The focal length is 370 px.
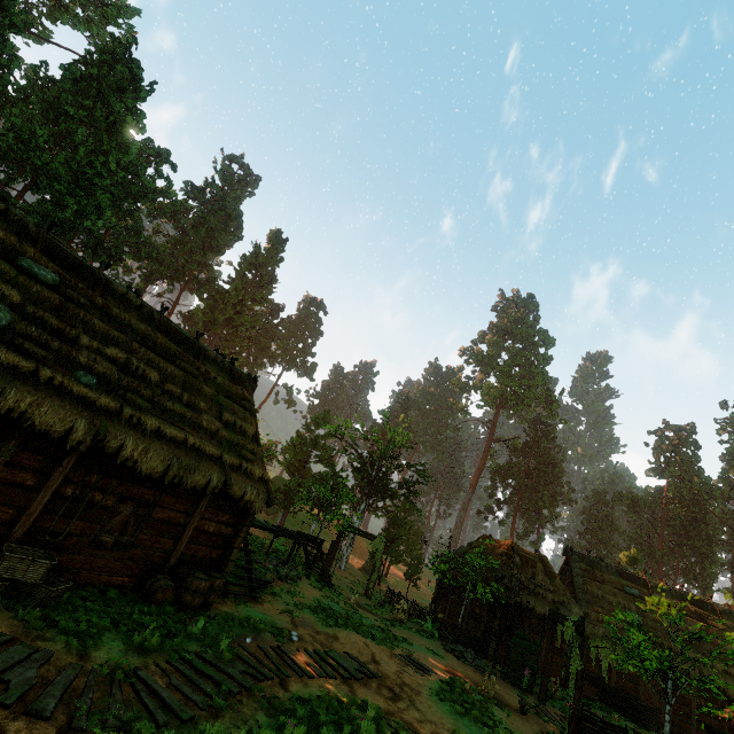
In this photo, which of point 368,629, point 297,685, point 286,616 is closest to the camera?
point 297,685

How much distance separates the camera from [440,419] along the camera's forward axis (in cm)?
7162

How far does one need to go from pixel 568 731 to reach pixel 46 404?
62.4ft

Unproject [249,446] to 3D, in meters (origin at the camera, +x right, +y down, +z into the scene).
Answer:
(-4.42, 3.00, 13.80)

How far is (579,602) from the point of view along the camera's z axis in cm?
2392

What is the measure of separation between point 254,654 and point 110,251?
3771 centimetres

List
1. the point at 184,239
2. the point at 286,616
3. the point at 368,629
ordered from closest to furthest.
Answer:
the point at 286,616
the point at 368,629
the point at 184,239

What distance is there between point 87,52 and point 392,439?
4435cm

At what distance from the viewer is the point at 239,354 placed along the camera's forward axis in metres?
49.6

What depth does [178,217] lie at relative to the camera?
2026 inches

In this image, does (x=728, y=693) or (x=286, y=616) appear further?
(x=728, y=693)

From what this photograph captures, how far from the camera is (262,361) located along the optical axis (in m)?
59.0

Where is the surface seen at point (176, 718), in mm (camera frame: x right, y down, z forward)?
(-3091, 5691, 5941)

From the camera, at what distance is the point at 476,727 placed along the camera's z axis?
405 inches

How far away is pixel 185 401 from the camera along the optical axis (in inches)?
475

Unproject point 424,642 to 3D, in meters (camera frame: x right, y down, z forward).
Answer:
(2.78, 13.22, 17.59)

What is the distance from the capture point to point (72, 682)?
5.77 m

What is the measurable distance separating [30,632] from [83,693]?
195cm

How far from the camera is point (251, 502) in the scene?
41.1ft

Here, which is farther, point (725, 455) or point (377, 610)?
point (725, 455)

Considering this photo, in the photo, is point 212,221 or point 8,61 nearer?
point 8,61

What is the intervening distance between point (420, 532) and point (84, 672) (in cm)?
4552

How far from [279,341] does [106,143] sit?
37035 mm
